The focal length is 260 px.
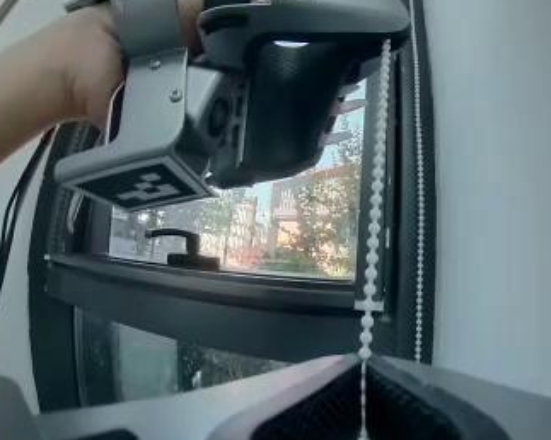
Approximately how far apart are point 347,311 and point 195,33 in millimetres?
270

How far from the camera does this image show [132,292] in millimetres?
407

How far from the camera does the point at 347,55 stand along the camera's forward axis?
4.77 inches

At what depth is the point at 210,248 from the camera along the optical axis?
19.50 inches

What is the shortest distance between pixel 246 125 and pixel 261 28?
49mm

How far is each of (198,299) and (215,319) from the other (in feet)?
0.12

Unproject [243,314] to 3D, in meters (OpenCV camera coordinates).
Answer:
(-0.044, 0.117, 0.323)

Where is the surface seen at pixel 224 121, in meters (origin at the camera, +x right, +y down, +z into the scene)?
(-0.025, -0.046, 0.123)

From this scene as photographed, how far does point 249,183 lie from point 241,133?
28mm

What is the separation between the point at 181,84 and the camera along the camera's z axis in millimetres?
105

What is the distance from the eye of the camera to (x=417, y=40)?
0.25 meters

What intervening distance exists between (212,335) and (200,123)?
0.30m

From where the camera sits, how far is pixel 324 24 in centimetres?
10.7

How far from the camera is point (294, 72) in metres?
0.13

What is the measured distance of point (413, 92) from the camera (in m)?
0.25

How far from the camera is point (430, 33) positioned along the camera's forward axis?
0.788ft

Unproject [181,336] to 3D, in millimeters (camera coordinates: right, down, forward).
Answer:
(-140, 161, 360)

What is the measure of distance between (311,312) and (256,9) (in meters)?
0.28
